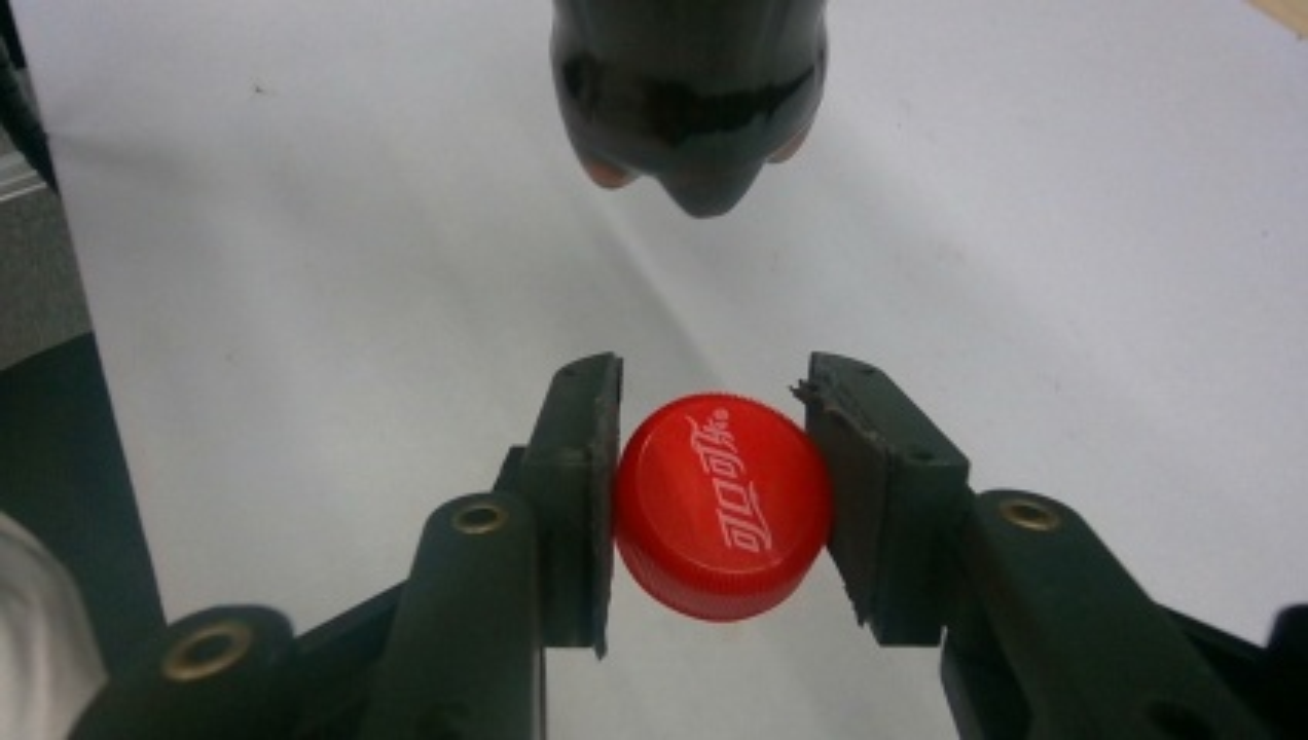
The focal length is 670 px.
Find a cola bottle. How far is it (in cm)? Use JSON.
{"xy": [689, 75], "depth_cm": 12.3}
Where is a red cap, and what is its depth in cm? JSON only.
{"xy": [723, 485], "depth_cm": 8.6}
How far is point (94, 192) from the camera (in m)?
0.262
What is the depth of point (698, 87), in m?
0.124
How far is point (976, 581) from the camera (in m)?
0.068
